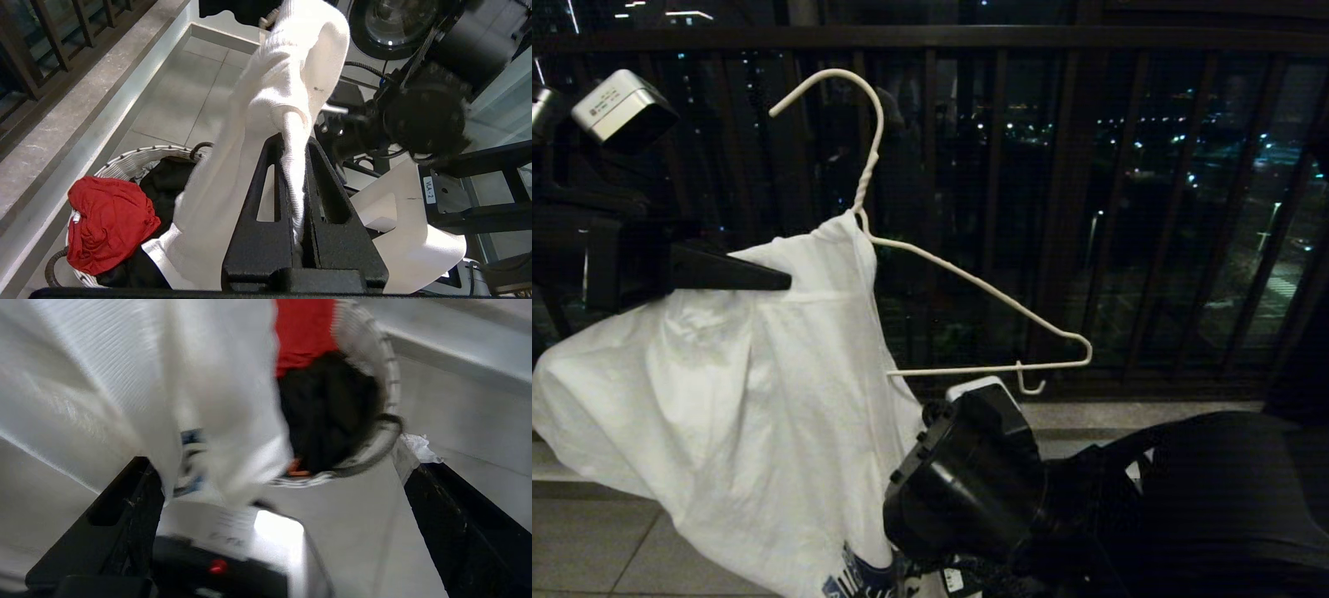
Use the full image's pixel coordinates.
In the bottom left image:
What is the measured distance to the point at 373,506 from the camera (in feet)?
2.601

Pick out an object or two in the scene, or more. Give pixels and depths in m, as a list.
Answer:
- laundry basket (386, 372): 0.491 m

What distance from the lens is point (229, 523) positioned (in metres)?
0.514

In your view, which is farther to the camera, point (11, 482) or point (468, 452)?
point (468, 452)

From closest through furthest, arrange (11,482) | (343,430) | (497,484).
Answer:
(343,430), (11,482), (497,484)

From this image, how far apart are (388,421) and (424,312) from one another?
43.0 centimetres

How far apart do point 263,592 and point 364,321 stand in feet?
1.700

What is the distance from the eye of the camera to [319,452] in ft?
1.572

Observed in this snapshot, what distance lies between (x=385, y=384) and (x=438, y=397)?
490 millimetres

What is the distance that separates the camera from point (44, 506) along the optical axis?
2.210ft

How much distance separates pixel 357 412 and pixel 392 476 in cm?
41.8

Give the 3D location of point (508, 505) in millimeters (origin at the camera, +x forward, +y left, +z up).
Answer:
(828, -716, -168)

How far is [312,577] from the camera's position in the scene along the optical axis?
1.696 ft

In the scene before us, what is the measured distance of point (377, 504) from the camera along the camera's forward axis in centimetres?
79.5

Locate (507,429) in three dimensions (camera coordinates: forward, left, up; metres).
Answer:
(0.865, -0.739, 0.059)

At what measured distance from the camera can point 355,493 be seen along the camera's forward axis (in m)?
0.795

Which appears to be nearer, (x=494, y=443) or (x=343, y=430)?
(x=343, y=430)

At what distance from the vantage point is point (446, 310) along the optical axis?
656 millimetres
